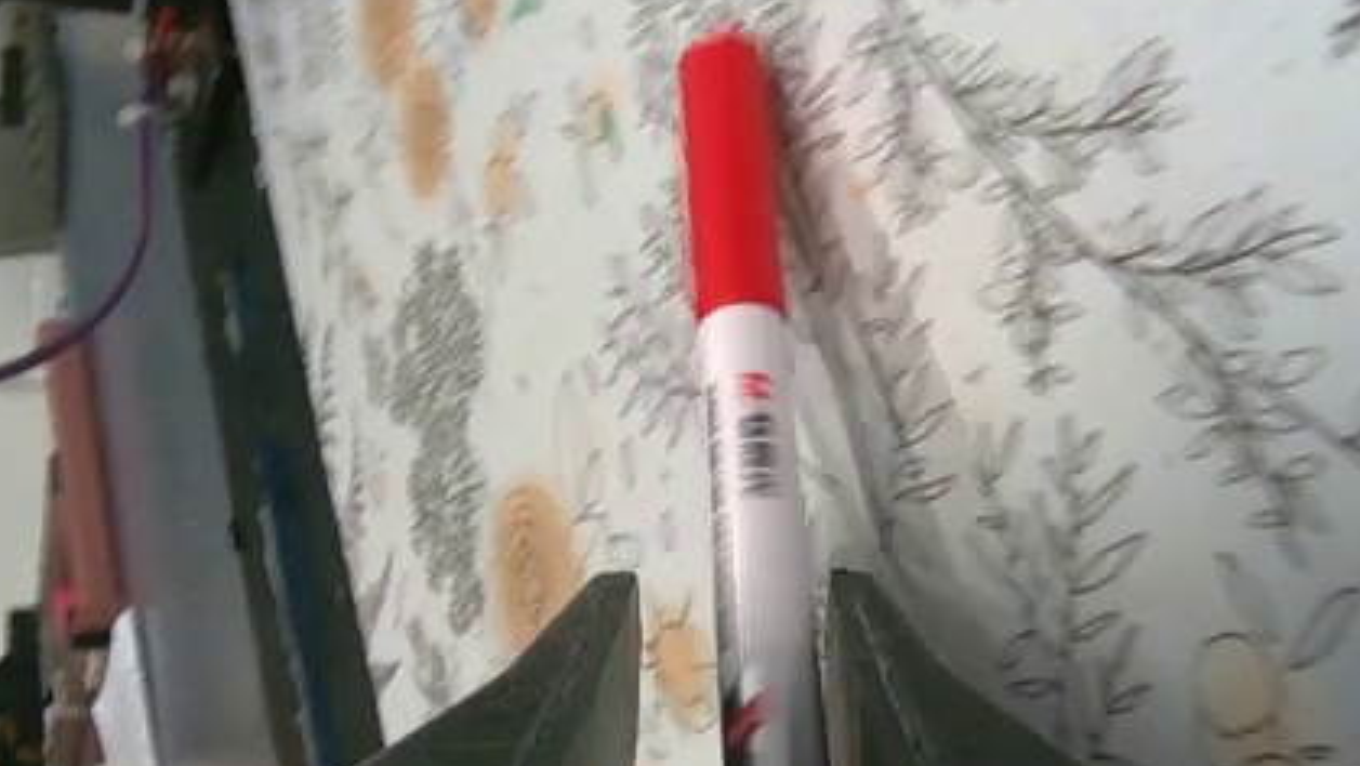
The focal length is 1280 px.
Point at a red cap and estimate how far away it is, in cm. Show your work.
Position in the image: (725, 89)
Endpoints: (685, 176), (775, 171)
Size in pixels = √((775 - 685)² + (176 - 171)²) = 90 px
True size ≈ 1.1 cm
Distance = focal length · true size / size in pixels = 1280 · 1.1 / 90 = 15.6 cm
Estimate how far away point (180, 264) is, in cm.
53.1
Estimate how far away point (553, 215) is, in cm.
22.6
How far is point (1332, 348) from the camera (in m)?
0.10
